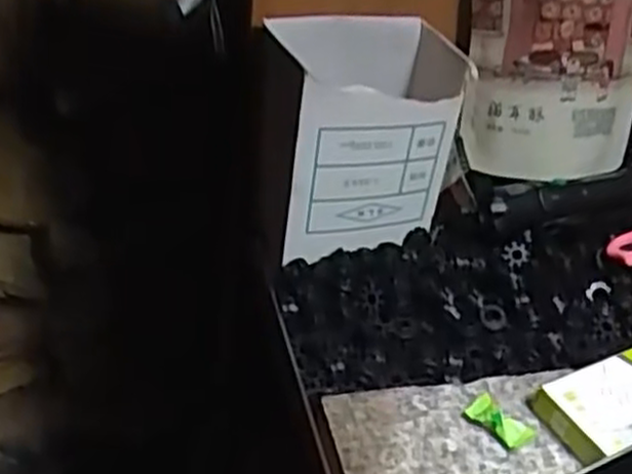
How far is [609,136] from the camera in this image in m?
0.602

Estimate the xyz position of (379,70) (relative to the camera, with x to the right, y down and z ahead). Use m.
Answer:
(0.050, -0.130, 0.629)

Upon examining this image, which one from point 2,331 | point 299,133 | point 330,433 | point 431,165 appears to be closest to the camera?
point 330,433

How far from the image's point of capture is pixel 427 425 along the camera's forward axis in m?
0.449

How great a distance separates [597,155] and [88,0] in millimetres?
658

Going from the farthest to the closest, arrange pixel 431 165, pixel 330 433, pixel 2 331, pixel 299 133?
pixel 2 331 → pixel 431 165 → pixel 299 133 → pixel 330 433

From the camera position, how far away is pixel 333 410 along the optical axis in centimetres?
45.0

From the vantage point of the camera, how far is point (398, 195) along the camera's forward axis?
0.567 meters

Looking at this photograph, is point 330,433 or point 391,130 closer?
point 330,433

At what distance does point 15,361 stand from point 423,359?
939 millimetres

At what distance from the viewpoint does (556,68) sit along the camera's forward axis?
0.566 m

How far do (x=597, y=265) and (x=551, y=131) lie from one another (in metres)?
0.102

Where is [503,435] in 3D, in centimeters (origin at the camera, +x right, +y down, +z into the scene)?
(10.3, 10.9, 43.9)

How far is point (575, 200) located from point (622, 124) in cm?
8.2

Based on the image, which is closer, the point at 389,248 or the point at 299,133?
the point at 299,133

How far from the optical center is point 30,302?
1194 millimetres

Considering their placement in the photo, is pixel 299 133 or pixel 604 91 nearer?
pixel 299 133

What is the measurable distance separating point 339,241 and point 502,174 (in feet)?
0.431

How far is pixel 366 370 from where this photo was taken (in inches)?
19.33

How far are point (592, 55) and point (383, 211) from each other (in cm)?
18.7

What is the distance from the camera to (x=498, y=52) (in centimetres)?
57.5

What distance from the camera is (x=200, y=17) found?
2.872ft

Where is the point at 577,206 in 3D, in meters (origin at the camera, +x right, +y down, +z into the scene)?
(0.188, -0.022, 0.575)
